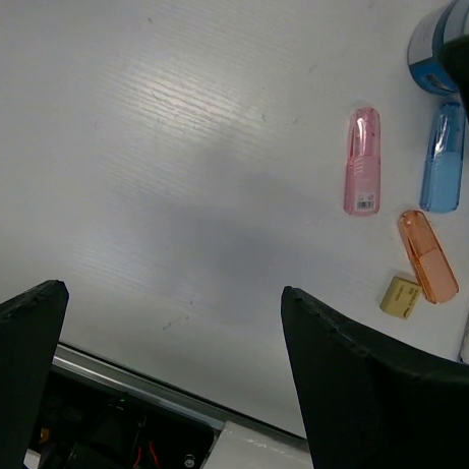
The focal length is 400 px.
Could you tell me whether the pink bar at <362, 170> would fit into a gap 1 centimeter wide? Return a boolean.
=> False
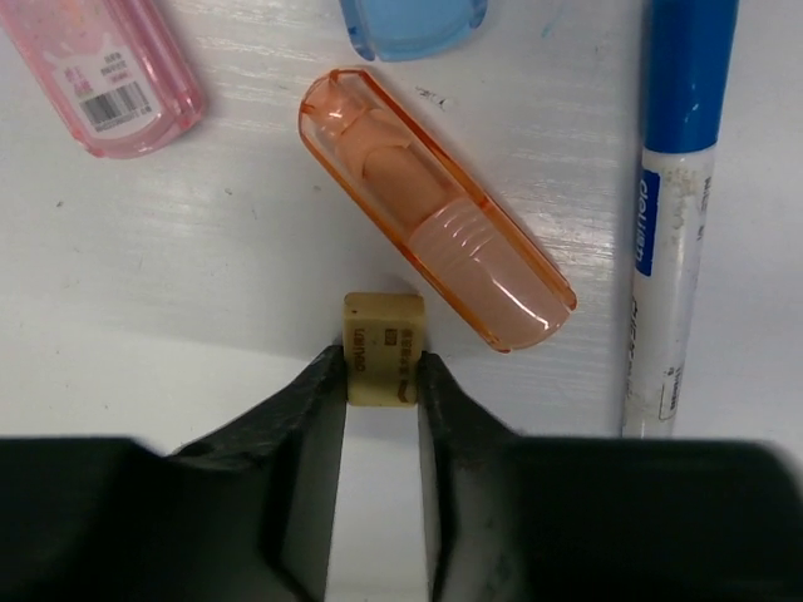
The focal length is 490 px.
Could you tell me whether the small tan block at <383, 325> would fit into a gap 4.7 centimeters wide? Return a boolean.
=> True
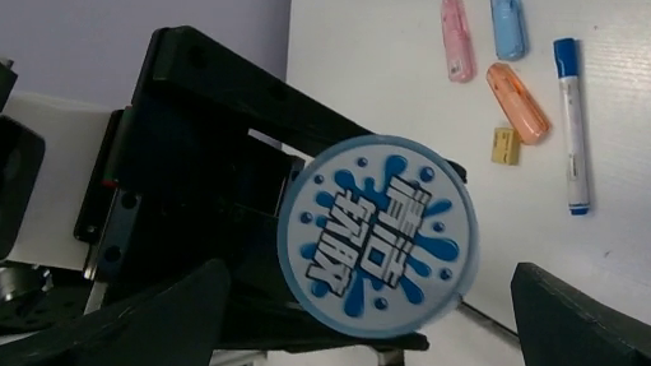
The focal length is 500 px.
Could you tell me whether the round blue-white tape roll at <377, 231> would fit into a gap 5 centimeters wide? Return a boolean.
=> False
